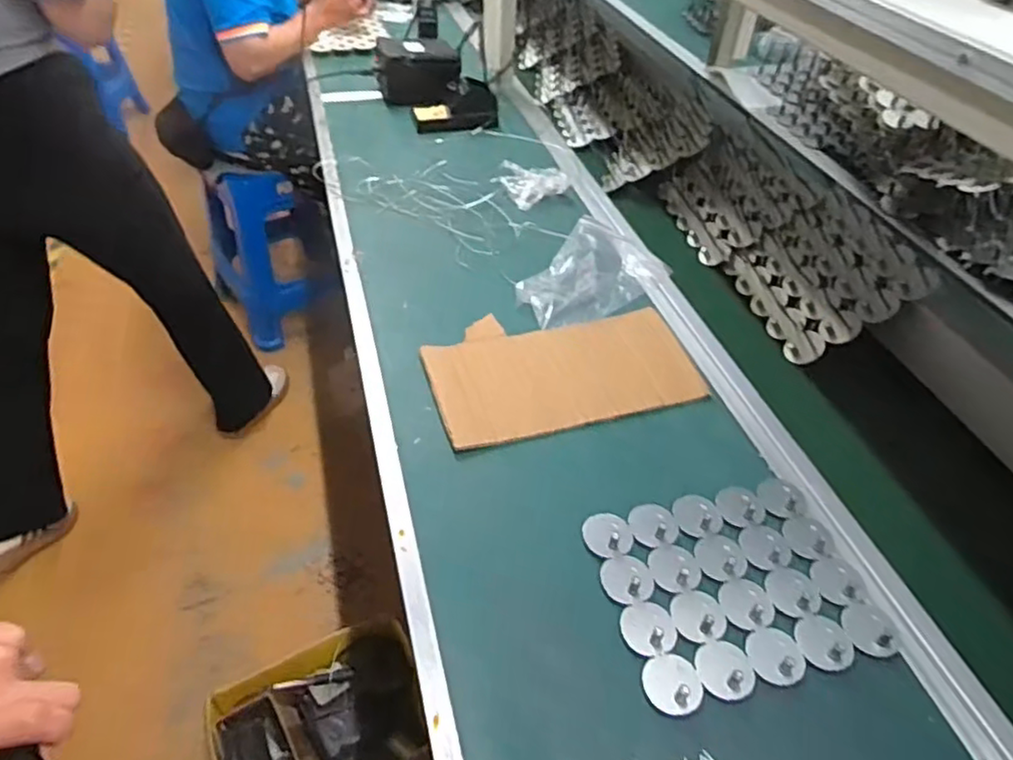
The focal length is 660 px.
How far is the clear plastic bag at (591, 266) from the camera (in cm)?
85.8
